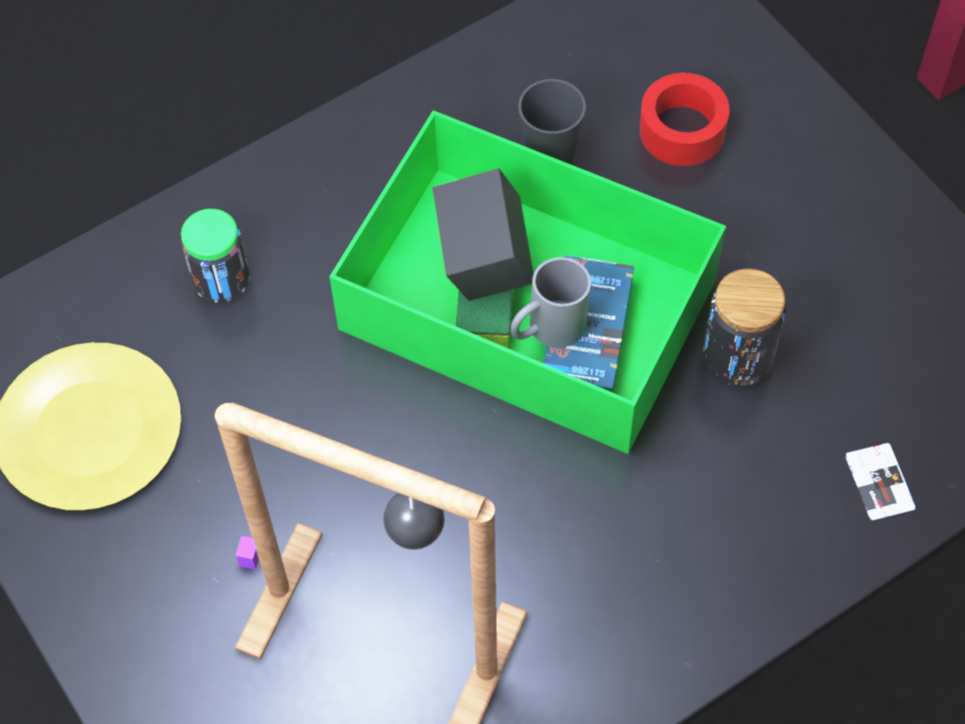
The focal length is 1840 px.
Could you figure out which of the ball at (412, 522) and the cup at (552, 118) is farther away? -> cup
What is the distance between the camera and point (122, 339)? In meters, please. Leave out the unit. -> 2.20
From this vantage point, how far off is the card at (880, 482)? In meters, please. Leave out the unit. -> 2.10
